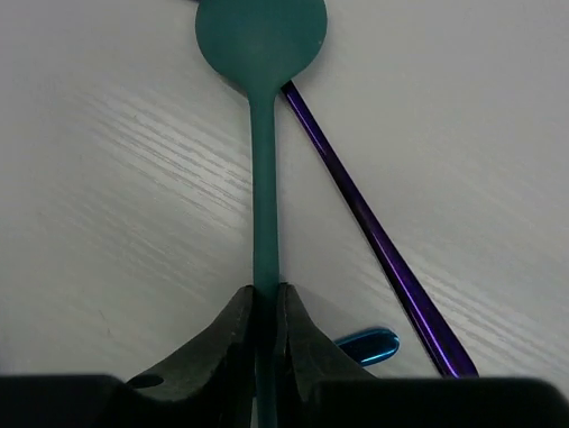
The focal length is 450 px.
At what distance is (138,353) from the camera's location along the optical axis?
0.15 m

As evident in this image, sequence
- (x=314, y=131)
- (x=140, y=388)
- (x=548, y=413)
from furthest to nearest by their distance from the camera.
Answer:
(x=314, y=131)
(x=140, y=388)
(x=548, y=413)

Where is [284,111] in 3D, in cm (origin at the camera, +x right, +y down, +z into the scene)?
(0.0, -3.4, 15.1)

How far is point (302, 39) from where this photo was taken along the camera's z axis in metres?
0.14

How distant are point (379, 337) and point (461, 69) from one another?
0.10 metres

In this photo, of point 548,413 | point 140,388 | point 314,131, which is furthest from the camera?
point 314,131

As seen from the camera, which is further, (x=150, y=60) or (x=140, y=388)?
(x=150, y=60)

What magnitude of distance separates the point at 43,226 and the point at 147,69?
0.212 feet

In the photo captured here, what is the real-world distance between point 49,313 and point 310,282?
0.09 meters

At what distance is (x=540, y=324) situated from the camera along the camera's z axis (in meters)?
0.15

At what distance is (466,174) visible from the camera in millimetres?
152

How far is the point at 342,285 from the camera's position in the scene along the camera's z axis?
15.1 cm

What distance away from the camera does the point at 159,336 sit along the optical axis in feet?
0.50

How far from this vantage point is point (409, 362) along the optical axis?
0.15 metres

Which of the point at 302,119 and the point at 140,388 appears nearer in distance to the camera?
the point at 140,388

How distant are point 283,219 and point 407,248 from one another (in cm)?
4.4

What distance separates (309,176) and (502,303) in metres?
0.08

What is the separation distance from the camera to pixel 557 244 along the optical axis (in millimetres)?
151

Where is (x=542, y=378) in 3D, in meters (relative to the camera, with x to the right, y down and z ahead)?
(0.090, 0.057, 0.151)

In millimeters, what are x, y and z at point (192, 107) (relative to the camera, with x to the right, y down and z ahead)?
(-31, -36, 152)

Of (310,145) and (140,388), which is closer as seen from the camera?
(140,388)

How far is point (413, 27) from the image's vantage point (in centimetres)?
15.2
